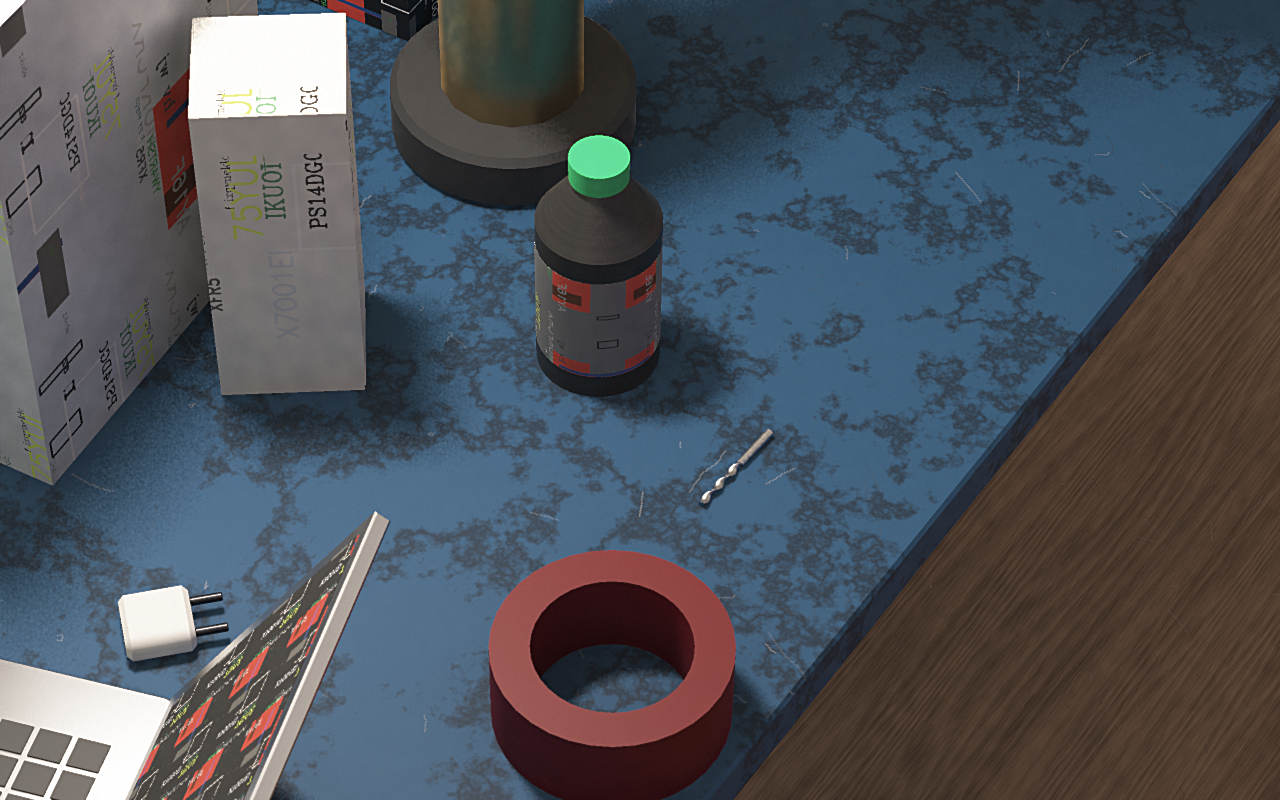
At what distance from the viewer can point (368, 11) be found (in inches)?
74.23

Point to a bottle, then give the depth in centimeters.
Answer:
(598, 274), 164.2 centimeters

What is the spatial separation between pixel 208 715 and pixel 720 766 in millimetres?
244

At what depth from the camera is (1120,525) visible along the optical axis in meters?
2.517

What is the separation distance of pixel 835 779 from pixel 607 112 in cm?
71.8

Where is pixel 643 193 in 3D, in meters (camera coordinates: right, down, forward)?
(0.002, -0.102, 1.651)

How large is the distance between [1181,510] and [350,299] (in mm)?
1037

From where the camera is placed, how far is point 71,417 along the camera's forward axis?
165.6 cm

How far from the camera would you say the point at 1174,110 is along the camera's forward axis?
1.856 meters

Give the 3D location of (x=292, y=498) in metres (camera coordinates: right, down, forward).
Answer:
(-0.172, 0.049, 1.662)

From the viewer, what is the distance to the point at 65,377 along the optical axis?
163.4cm

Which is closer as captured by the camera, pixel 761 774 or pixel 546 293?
pixel 546 293

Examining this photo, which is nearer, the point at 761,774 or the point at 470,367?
the point at 470,367

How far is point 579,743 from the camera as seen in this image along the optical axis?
1.506m

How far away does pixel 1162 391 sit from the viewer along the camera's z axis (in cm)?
260.7

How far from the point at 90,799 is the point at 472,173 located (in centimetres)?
42.7

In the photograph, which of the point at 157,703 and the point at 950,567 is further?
the point at 950,567

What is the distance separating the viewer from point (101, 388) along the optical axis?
167.4 centimetres
